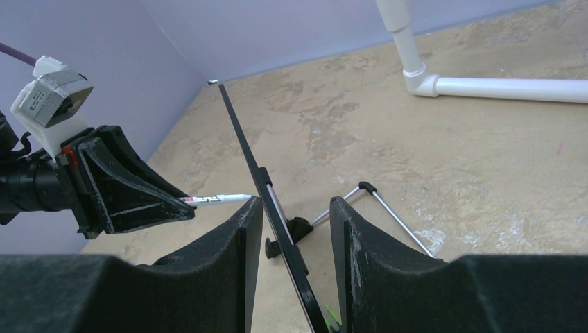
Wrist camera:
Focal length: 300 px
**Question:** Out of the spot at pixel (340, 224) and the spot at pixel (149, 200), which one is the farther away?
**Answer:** The spot at pixel (149, 200).

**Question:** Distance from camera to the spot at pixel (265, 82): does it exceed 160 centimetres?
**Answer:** No.

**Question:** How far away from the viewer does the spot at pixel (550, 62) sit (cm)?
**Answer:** 40.1 centimetres.

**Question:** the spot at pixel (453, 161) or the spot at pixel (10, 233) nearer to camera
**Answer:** The spot at pixel (453, 161).

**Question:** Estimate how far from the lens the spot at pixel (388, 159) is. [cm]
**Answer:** 43.3 centimetres.

